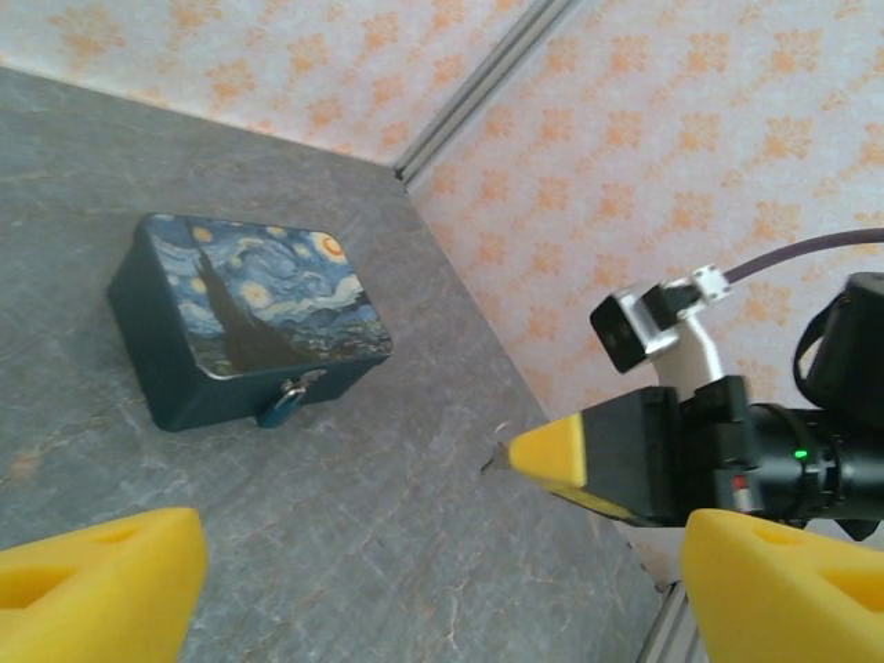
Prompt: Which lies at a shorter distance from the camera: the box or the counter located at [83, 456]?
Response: counter

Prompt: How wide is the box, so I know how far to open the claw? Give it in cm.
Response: 18.3

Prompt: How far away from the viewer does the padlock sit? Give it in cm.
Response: 39.7

